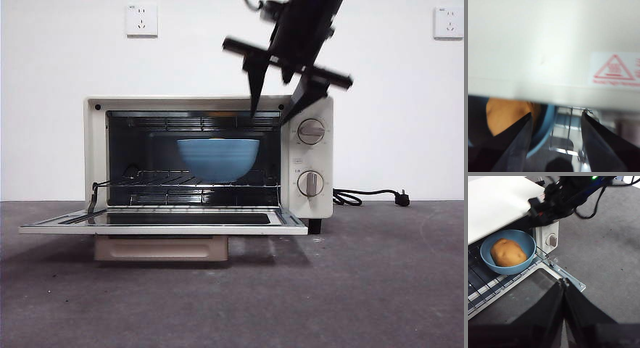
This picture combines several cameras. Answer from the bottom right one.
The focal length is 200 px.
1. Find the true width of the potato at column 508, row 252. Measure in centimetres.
Approx. 6.5 cm
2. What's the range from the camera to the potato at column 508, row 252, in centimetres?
Approx. 45.8 cm
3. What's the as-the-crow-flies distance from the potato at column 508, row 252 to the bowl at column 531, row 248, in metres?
Approx. 0.065 m
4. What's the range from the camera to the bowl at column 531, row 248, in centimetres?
Approx. 50.6 cm
